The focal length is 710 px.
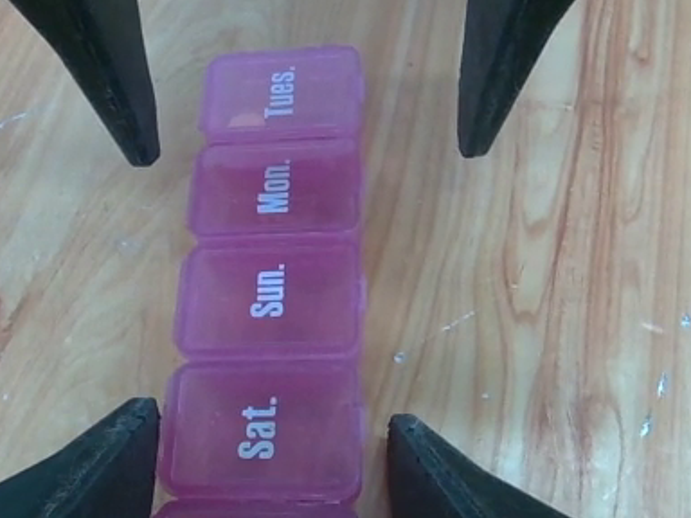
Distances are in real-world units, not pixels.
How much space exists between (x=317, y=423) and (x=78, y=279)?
0.277ft

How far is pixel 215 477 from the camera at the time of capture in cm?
12.7

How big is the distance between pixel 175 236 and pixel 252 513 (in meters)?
0.084

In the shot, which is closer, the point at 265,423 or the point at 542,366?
the point at 265,423

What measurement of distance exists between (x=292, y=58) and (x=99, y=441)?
0.110 meters

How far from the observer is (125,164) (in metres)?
0.198

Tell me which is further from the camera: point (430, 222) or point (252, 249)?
point (430, 222)

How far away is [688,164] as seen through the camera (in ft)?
0.602

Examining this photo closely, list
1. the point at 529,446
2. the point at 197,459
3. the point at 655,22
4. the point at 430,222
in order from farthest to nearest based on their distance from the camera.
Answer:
the point at 655,22 > the point at 430,222 > the point at 529,446 > the point at 197,459

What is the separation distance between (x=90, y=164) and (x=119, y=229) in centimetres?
2.6

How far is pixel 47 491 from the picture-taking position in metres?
0.087

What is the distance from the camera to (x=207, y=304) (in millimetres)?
147

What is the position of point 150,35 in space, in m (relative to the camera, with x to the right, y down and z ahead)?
(-0.062, -0.070, 0.224)

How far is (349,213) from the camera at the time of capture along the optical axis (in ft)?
0.516

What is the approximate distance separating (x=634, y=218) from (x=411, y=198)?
0.053 m

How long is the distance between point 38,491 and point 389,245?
109 millimetres

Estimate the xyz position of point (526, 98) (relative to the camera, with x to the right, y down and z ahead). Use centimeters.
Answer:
(4.8, -4.2, 19.8)

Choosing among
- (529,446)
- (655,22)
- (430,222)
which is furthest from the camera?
(655,22)

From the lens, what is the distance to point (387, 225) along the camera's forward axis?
0.181 metres

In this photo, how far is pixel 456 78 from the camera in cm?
20.4

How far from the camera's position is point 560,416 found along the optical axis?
153mm

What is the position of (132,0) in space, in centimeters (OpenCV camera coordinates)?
(-4.4, -5.3, 14.5)

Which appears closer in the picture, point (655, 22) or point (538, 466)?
point (538, 466)
